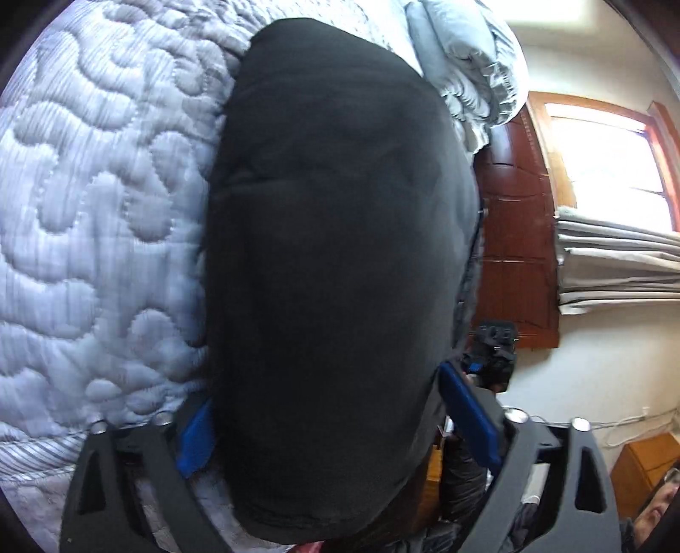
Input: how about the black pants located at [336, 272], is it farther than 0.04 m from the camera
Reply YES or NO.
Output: YES
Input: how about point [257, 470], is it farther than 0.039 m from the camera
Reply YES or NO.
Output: YES
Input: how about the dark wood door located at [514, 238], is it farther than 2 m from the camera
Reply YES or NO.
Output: NO
